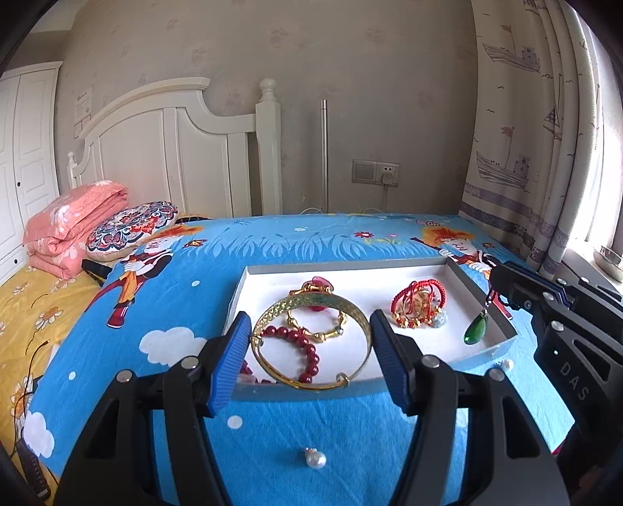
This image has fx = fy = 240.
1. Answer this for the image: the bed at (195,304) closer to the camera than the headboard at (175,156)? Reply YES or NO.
YES
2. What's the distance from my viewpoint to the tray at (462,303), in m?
0.265 m
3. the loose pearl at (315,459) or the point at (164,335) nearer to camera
the loose pearl at (315,459)
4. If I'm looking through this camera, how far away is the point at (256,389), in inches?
6.1 in
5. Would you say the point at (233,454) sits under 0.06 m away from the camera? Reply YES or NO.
NO
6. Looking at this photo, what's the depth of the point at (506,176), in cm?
45.7 cm
